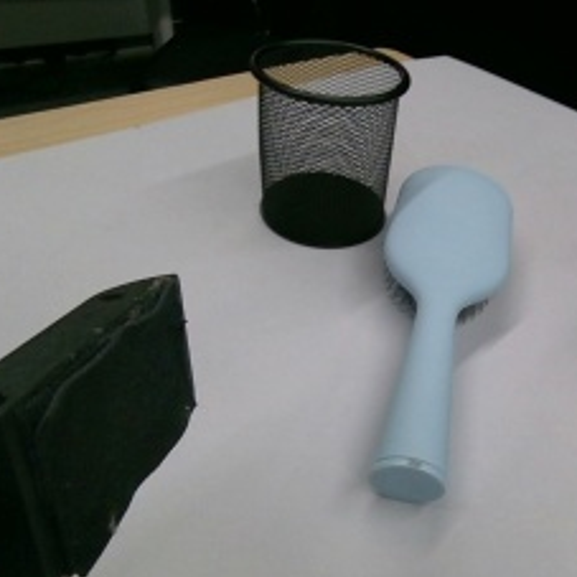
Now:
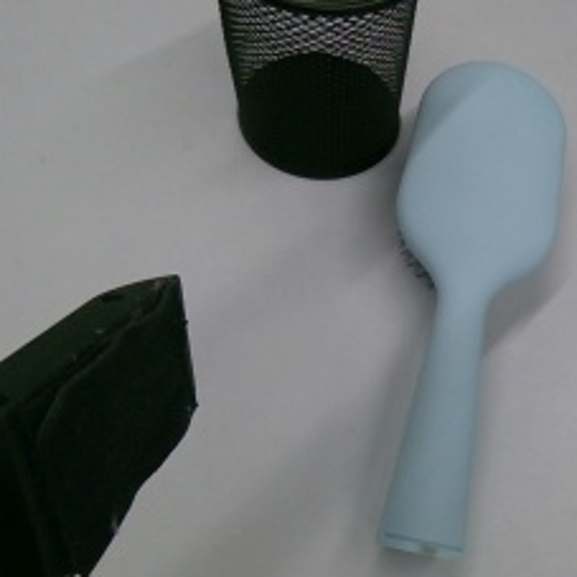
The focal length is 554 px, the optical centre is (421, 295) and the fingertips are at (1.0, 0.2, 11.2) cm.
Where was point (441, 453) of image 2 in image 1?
[423, 400]
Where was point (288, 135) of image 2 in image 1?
[300, 210]
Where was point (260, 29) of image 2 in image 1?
[286, 120]
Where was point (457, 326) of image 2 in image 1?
[433, 322]
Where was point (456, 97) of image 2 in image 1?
[427, 181]
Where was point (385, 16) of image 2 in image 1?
[376, 111]
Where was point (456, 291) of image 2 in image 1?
[431, 302]
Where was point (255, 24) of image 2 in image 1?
[279, 115]
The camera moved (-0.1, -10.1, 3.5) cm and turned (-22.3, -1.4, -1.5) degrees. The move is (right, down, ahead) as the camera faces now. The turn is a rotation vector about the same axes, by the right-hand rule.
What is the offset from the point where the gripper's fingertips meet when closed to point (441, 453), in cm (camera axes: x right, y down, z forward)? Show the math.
Same point in image 1: (423, 400)
Lens distortion: small
Without the rotation = (423, 400) rotated by (22.3, 1.4, 1.5) degrees = (437, 182)
Disparity in y = 182 - 453 = -271 px
Pixels from centre = 182 - 295 = -113 px
Depth = (focal length · move down - pixels from centre · move ahead) / disparity = (554 · (-10.1) - (-113) · 3.5) / (-271) = (-5595.4 - (-395.5)) / (-271) = -5199.9 / (-271) = 19.2 cm
Right of the camera = (x - centre x) · depth / focal length = (441 - 421) · 19.2 / 554 = 0.7 cm
Down from the camera = (y - centre y) · depth / focal length = (453 - 295) · 19.2 / 554 = 5.5 cm
Offset = (right, down, depth) - fingertips = (0.7, 5.5, 19.2) - (1.0, 0.2, 11.2) = (-0.3, 5.3, 8.0) cm
Between the fingers? no
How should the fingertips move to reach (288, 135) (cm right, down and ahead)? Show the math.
Same point in image 1: (300, 210)
Lens distortion: small
Without the rotation = (300, 210) rotated by (22.3, 1.4, 1.5) degrees = (303, -41)
Disparity in y = -41 - 135 = -176 px
Pixels from centre = -41 - 295 = -336 px
Depth = (focal length · move down - pixels from centre · move ahead) / disparity = (554 · (-10.1) - (-336) · 3.5) / (-176) = (-5595.4 - (-1176)) / (-176) = -4419.4 / (-176) = 25.1 cm
Right of the camera = (x - centre x) · depth / focal length = (288 - 421) · 25.1 / 554 = -6.0 cm
Down from the camera = (y - centre y) · depth / focal length = (135 - 295) · 25.1 / 554 = -7.2 cm
Offset = (right, down, depth) - fingertips = (-6.0, -7.2, 25.1) - (1.0, 0.2, 11.2) = (-7.0, -7.4, 13.9) cm
Between the fingers? no
